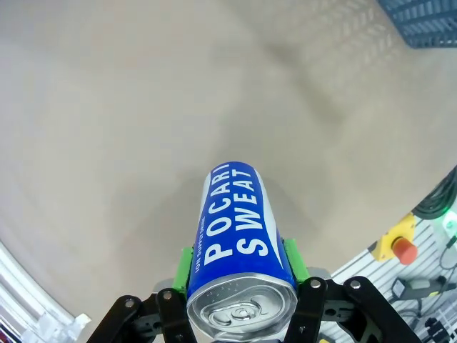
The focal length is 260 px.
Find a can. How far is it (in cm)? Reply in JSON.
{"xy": [241, 296], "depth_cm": 9.8}
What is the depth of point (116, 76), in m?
0.224
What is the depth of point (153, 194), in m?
0.260
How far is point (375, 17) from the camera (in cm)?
20.3
